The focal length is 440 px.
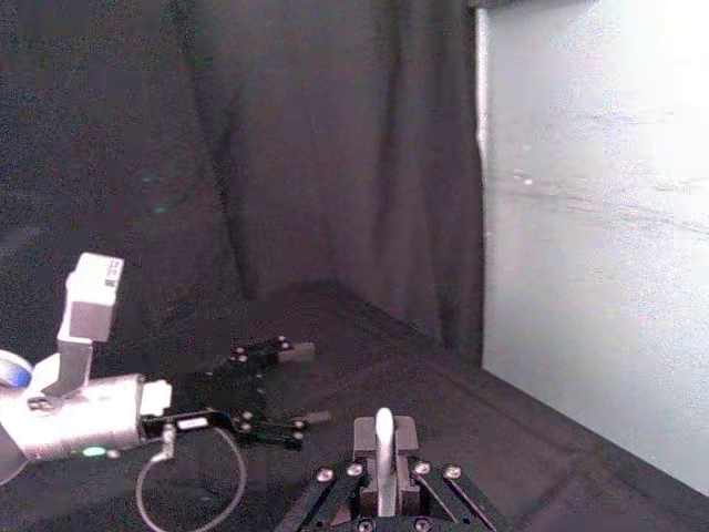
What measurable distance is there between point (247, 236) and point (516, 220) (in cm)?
50.4

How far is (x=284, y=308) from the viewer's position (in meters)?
0.790

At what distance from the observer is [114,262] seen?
0.914 ft

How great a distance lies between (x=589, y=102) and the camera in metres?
0.652

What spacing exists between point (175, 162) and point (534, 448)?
0.644m

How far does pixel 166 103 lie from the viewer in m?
0.669

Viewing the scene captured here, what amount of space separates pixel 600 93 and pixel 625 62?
0.048 m

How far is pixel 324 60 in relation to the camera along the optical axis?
742 mm

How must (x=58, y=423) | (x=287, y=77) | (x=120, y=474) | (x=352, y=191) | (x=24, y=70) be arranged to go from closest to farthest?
(x=58, y=423), (x=120, y=474), (x=24, y=70), (x=287, y=77), (x=352, y=191)

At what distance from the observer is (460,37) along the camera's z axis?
0.755 m

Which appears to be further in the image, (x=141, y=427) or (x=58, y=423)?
(x=141, y=427)

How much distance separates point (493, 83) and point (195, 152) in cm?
53.6

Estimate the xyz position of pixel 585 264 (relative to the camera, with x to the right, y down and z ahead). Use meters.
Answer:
(0.388, -0.004, 0.727)

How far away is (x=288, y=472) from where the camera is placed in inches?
17.16

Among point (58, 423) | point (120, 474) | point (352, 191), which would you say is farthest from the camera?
point (352, 191)

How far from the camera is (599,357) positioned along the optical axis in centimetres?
75.0

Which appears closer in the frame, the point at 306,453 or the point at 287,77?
the point at 306,453

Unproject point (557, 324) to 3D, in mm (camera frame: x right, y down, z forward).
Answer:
(377, 107, 804)

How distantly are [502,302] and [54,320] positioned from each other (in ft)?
2.685

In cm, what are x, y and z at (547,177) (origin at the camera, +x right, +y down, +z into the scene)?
(33.2, -15.2, 74.4)

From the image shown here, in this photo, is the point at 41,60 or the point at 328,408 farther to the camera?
the point at 41,60

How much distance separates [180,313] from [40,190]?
0.944ft

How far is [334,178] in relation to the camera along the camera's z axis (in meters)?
0.824
